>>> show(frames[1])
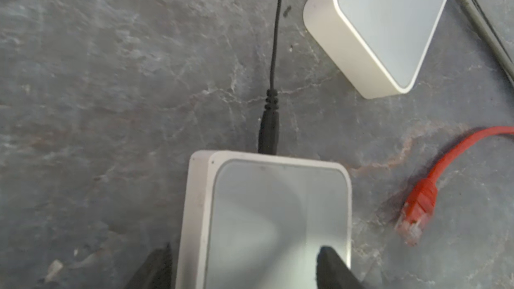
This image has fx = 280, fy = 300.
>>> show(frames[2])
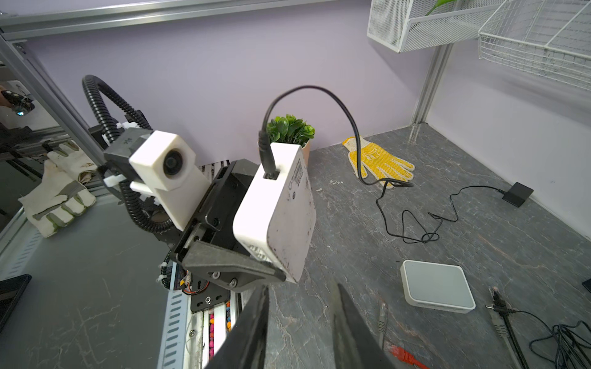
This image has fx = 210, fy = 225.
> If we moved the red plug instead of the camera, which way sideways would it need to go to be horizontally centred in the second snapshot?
Left.
